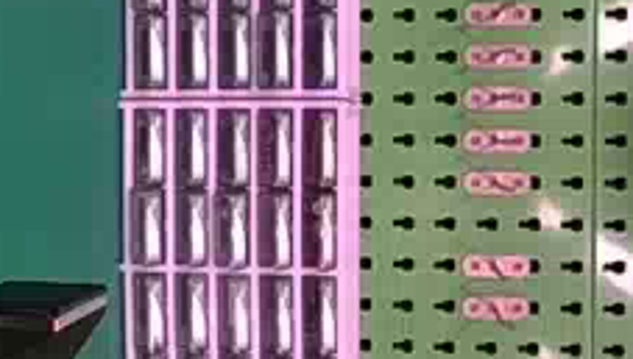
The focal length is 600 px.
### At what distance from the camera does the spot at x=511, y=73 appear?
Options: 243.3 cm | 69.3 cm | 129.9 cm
69.3 cm

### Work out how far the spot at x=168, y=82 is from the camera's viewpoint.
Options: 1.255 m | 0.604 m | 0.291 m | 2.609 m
0.604 m

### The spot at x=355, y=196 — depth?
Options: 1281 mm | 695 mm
695 mm

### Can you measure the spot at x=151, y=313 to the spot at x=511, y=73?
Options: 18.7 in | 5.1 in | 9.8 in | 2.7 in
18.7 in

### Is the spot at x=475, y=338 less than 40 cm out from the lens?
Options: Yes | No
No

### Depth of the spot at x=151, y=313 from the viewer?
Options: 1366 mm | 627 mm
627 mm

